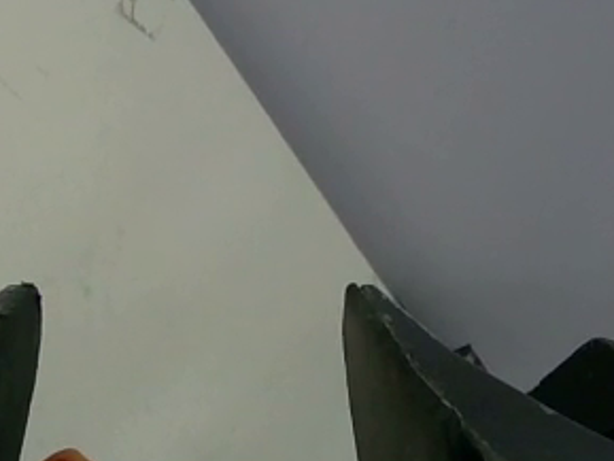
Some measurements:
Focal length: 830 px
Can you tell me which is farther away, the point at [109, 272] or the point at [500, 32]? The point at [500, 32]
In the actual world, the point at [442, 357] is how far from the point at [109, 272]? 0.455 m
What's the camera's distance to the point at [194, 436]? 0.537 m
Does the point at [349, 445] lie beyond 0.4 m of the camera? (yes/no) Yes
